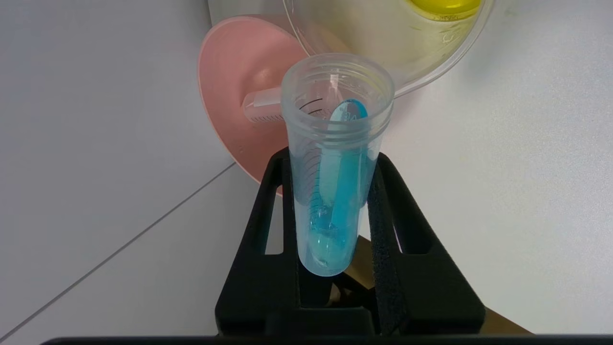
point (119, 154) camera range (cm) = 29.1
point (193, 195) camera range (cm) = 40.2
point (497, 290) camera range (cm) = 29.6
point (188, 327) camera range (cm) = 49.7
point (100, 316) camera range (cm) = 34.5
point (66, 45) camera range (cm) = 22.1
